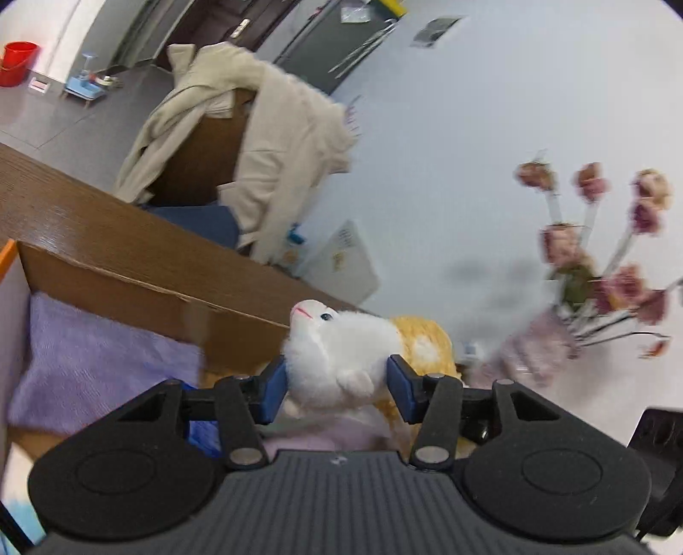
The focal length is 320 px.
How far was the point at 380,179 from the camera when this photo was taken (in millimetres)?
1342

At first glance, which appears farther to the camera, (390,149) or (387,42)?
(387,42)

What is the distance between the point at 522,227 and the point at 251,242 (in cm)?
73.7

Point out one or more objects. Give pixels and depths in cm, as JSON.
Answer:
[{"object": "purple towel", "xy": [98, 363], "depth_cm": 15.0}, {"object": "plush toy", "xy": [342, 342], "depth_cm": 14.2}, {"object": "beige coat", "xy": [265, 141], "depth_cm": 75.2}, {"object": "cardboard box", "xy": [128, 299], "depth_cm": 17.3}]

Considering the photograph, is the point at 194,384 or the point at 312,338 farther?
the point at 194,384

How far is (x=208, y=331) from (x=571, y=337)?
56.6 cm

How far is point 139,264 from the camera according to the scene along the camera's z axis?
0.876 ft

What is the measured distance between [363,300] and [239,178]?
0.598m

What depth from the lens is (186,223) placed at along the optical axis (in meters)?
0.662

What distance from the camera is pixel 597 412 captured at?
0.444m

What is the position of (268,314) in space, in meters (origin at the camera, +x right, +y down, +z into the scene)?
(-0.081, 0.034, 0.356)

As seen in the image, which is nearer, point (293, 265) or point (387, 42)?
point (293, 265)

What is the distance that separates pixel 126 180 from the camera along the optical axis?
2.229 ft

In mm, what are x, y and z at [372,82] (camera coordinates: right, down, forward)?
(218, -1373, 1844)

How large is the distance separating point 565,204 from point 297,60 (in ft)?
7.831

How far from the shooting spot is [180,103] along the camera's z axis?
1.977 ft

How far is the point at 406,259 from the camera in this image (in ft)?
3.439

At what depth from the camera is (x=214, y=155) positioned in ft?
2.419
